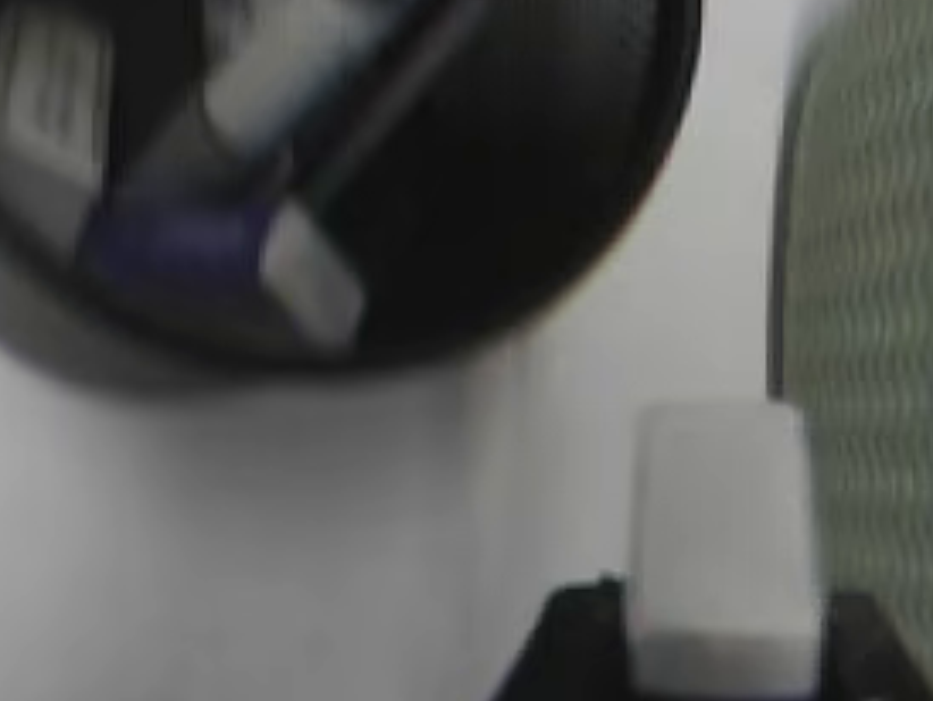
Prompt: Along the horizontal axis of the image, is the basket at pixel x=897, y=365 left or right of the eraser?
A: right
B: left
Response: A

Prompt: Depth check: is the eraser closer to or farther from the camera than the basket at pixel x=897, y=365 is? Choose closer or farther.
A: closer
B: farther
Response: A

